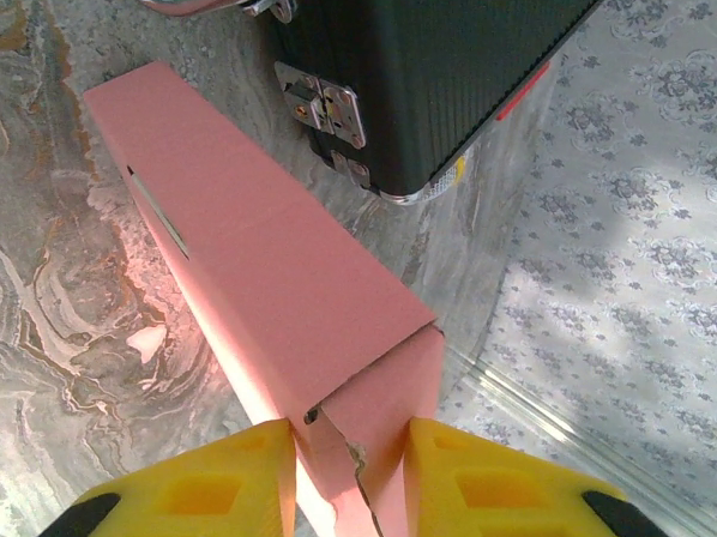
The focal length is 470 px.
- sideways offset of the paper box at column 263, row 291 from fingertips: Left by 0.016 meters.
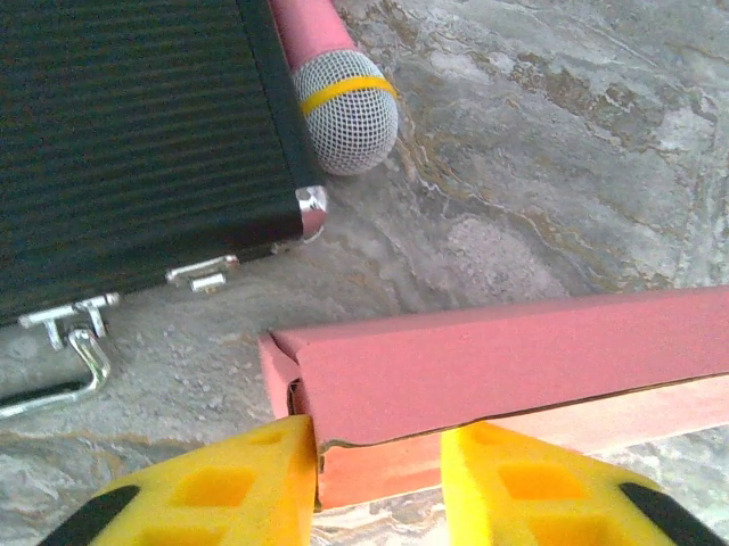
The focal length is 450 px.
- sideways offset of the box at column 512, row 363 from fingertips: Right by 0.033 meters.
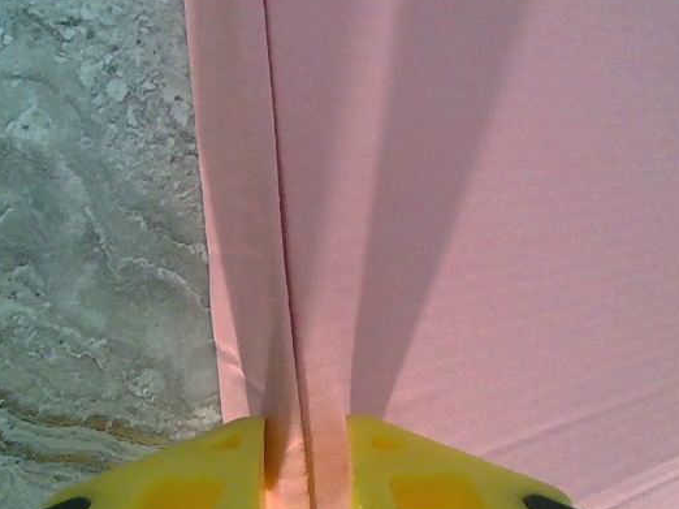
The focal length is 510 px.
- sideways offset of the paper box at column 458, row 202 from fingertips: Right by 0.042 meters.
